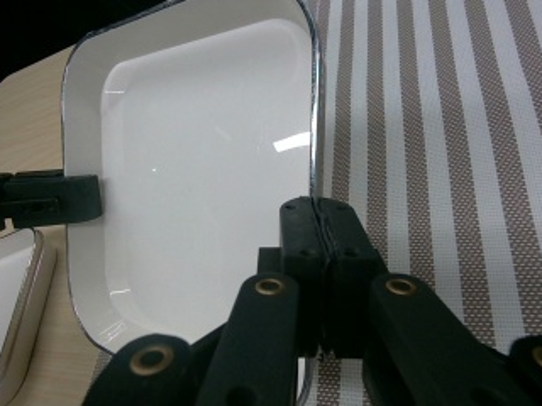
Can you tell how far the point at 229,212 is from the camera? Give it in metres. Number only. 0.166
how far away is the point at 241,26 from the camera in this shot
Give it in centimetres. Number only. 16.3
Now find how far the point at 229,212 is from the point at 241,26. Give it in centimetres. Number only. 8.3
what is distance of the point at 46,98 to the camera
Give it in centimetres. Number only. 52.9
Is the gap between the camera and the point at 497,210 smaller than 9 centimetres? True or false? false
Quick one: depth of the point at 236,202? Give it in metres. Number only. 0.165
